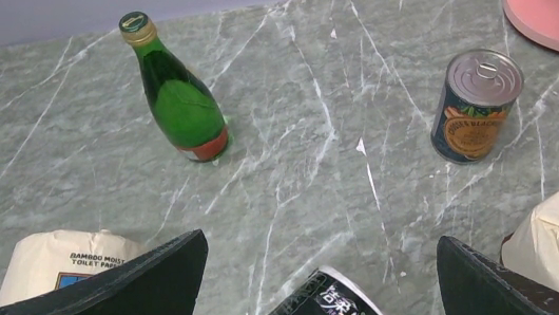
### With pixel x growing to the right, is the green bottle at 184,108's x-coordinate smaller or larger than the gripper's in the camera image?
[a] smaller
[b] larger
a

### On which side should I place a label so it sits over the green bottle at 184,108, right or left?
[a] left
[b] right
a

